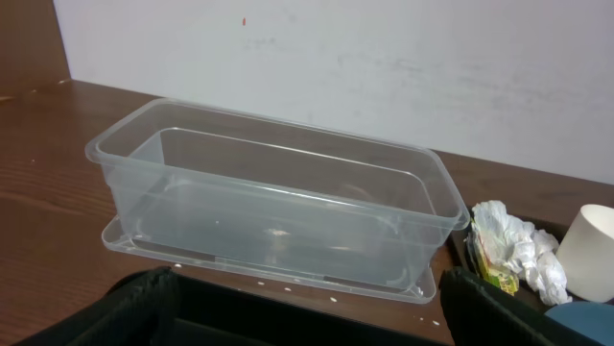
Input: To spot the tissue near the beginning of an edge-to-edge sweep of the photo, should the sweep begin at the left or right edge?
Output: right
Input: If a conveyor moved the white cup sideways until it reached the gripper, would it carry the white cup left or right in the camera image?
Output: left
